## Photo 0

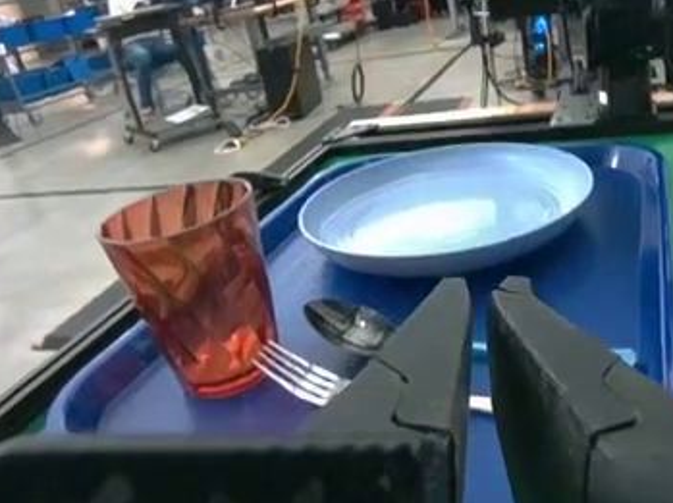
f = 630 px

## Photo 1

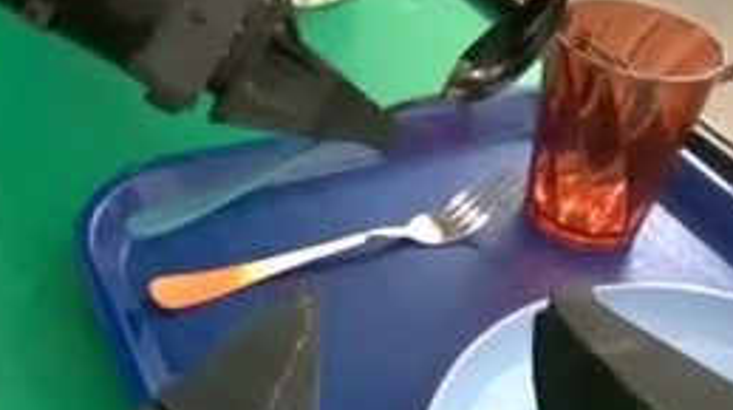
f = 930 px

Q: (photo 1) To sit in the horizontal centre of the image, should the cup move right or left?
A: Left.
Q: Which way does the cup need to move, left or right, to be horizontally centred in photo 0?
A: Right.
